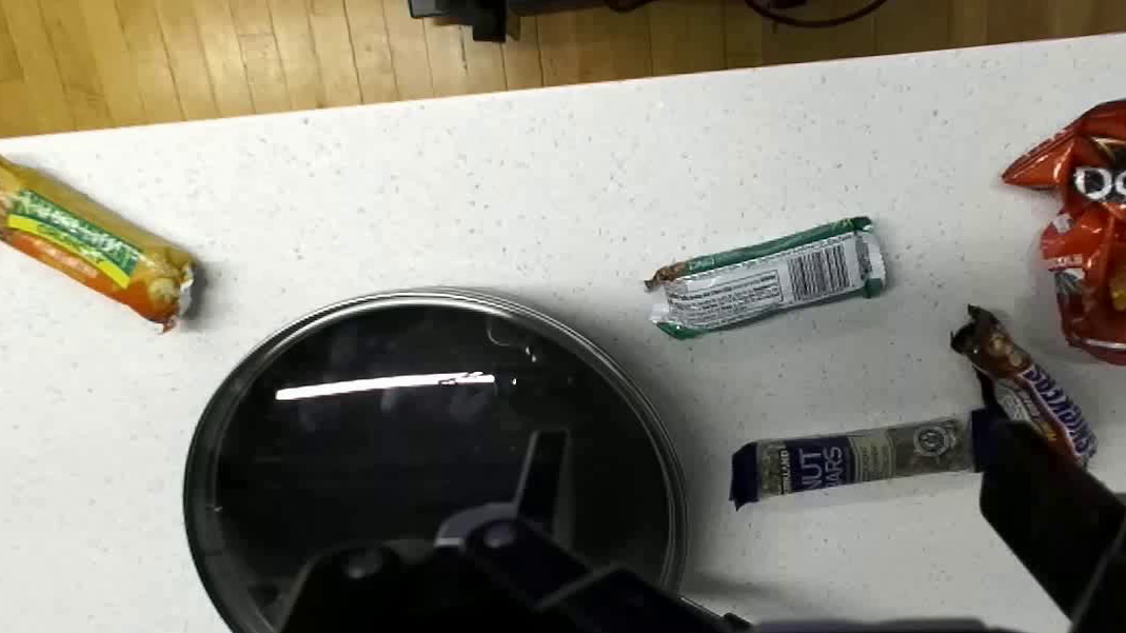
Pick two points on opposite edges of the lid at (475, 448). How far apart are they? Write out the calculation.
True size ≈ 26.4 cm
Opposite edges: (185, 498), (656, 418)
Size in the image = √((656 − 185)² + (498 − 418)²) = 478 px
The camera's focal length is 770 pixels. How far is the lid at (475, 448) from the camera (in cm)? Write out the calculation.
Distance from the camera = focal length × true size / size in the image = 770 × 26.4 / 478 = 42.5 cm
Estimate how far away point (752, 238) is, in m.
0.442
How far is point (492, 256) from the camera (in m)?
0.445
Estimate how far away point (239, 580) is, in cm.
45.2
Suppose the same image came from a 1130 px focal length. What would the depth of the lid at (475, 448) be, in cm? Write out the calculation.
Distance from the camera = focal length × true size / size in the image = 1130 × 26.4 / 478 = 62.4 cm
